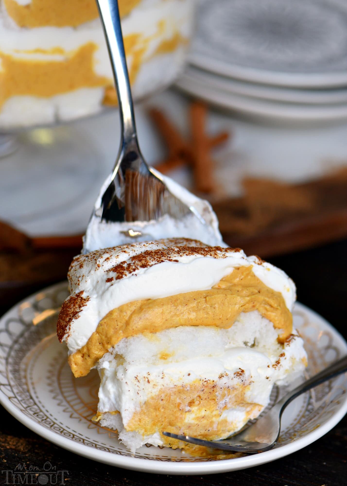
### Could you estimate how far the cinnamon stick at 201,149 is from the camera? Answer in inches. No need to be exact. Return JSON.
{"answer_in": 25}

